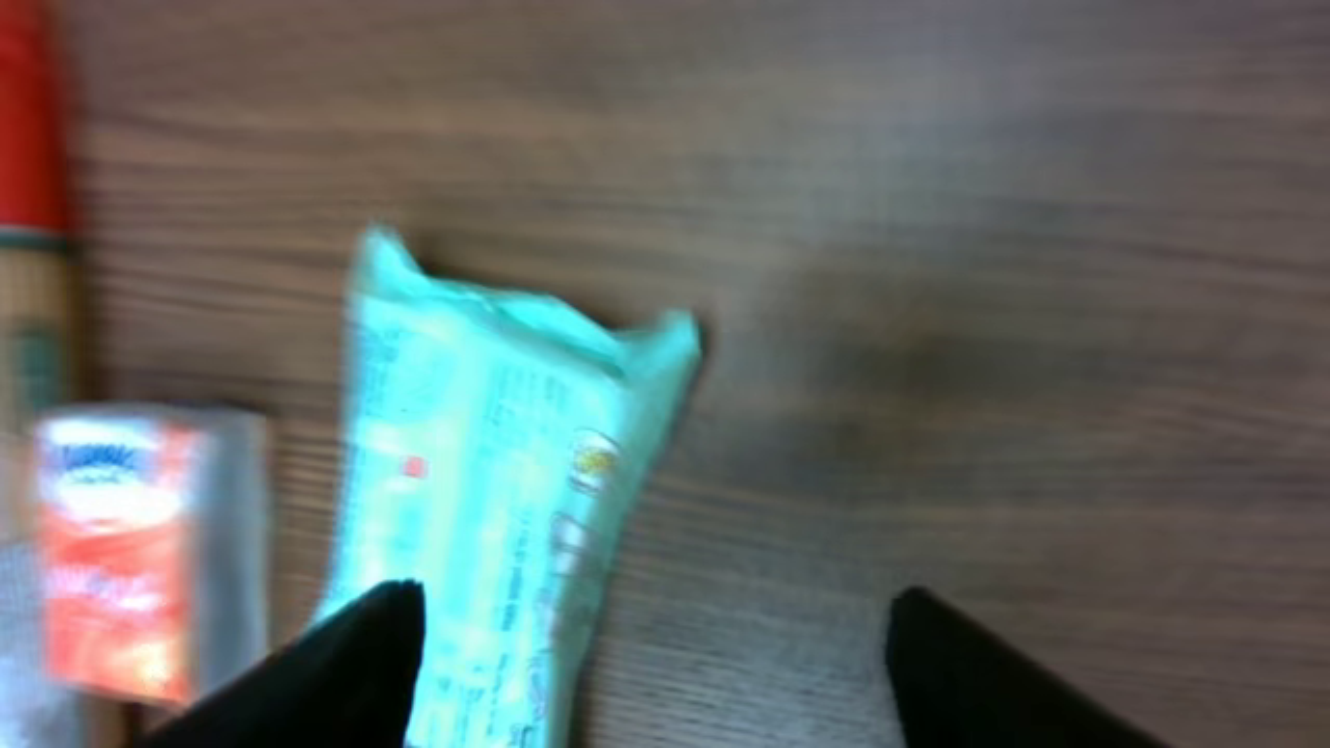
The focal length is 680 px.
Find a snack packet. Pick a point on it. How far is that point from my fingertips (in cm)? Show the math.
Where the fingertips would meet: at (657, 619), depth ≈ 9.5 cm
Snack packet: at (150, 468), depth ≈ 16.1 cm
Forward = object depth − fingertip depth = 16.1 − 9.5 = 6.6 cm
Right of the fingertips ≈ -12.2 cm
Down from the fingertips ≈ -1.1 cm
Total distance = √(forward² + right² + down²) = √(6.6² + (-12.2)² + (-1.1)²) = 13.9 cm
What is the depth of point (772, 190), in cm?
14.5
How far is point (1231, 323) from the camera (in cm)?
12.7
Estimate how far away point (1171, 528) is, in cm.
13.3
